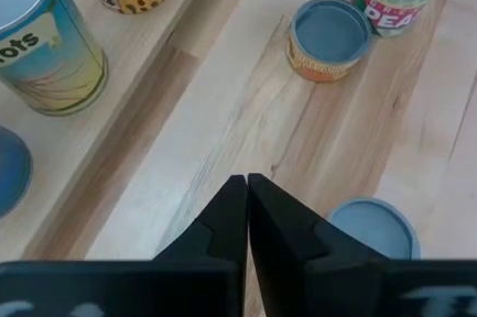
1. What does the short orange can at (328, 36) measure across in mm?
From the image, the width of the short orange can at (328, 36) is estimated at 72 millimetres.
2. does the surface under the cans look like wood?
Yes, light wood.
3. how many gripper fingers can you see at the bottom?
There are two gripper fingers visible.
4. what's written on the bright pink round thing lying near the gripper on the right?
The round thing near the gripper on the right is grey-blue, not pink, and no writing is visible on it.
